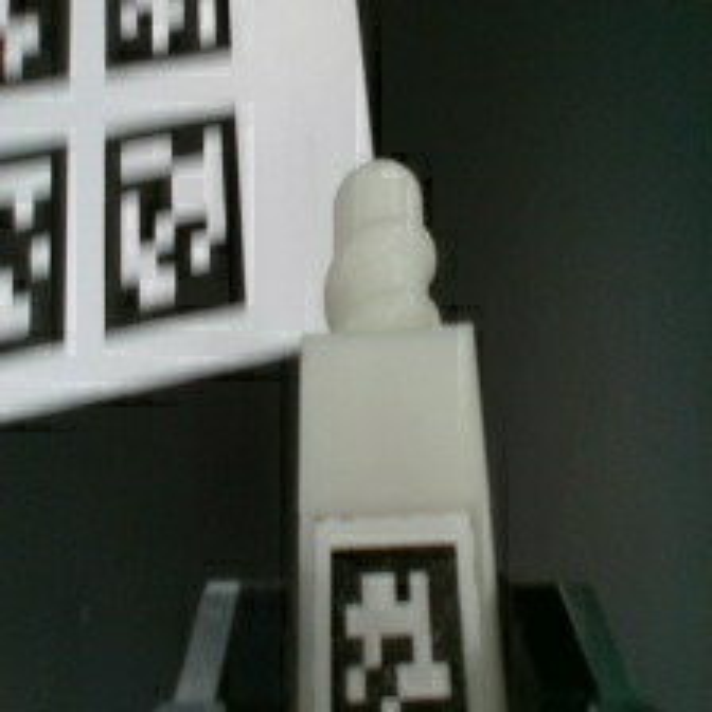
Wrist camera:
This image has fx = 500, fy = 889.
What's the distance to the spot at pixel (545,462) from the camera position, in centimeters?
17.0 cm

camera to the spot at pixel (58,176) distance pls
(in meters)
0.182 m

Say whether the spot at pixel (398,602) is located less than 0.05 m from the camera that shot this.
no

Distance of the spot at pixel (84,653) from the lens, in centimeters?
15.3 cm

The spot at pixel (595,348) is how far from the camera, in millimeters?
179 mm

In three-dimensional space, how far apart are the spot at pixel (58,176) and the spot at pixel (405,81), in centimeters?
12.9 cm

